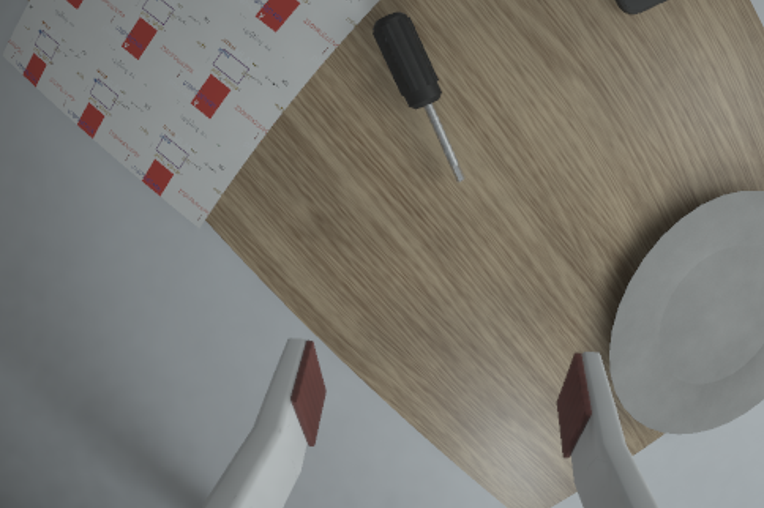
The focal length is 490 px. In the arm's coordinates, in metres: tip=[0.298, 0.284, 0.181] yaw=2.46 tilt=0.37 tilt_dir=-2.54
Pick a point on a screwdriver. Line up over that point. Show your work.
Screwdriver: at (414, 73)
Where the gripper would land: (416, 199)
Error right in the image ≈ -0.004 m
Error up in the image ≈ 0.075 m
Image right, in the arm's axes = (cos(yaw), sin(yaw)) = (cos(2.46), sin(2.46)) = (-0.777, 0.630)
Image up, in the arm's axes = (-sin(yaw), cos(yaw)) = (-0.630, -0.777)
Move = error right × image right + error up × image up = -0.004 × (-0.777, 0.630) + 0.075 × (-0.630, -0.777) = (-0.044, -0.061) m
New position = tip + move = (0.298, 0.284) + (-0.044, -0.061) = (0.254, 0.223) m
Length of the move = √((-0.044)² + (-0.061)²) = 0.075 m
Already lined up (within 0.02 m)? 0.075 ≥ 0.02, so no
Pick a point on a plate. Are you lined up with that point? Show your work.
Plate: at (717, 313)
Where the gripper would land: (416, 199)
Error right in the image ≈ 0.233 m
Error up in the image ≈ -0.078 m
Image right, in the arm's axes = (cos(yaw), sin(yaw)) = (cos(2.46), sin(2.46)) = (-0.777, 0.630)
Image up, in the arm's axes = (-sin(yaw), cos(yaw)) = (-0.630, -0.777)
Move = error right × image right + error up × image up = 0.233 × (-0.777, 0.630) + (-0.078) × (-0.630, -0.777) = (-0.132, 0.207) m
New position = tip + move = (0.298, 0.284) + (-0.132, 0.207) = (0.166, 0.491) m
Length of the move = √((-0.132)² + 0.207²) = 0.246 m
Lined up (within 0.02 m)? 0.246 ≥ 0.02, so no
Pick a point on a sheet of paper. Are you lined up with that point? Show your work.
Sheet of paper: at (205, 24)
Where the gripper would land: (416, 199)
Error right in the image ≈ -0.129 m
Error up in the image ≈ 0.111 m
Image right, in the arm's axes = (cos(yaw), sin(yaw)) = (cos(2.46), sin(2.46)) = (-0.777, 0.630)
Image up, in the arm's axes = (-sin(yaw), cos(yaw)) = (-0.630, -0.777)
Move = error right × image right + error up × image up = -0.129 × (-0.777, 0.630) + 0.111 × (-0.630, -0.777) = (0.030, -0.168) m
New position = tip + move = (0.298, 0.284) + (0.030, -0.168) = (0.328, 0.116) m
Length of the move = √(0.030² + (-0.168)²) = 0.171 m
Lined up (within 0.02 m)? 0.171 ≥ 0.02, so no
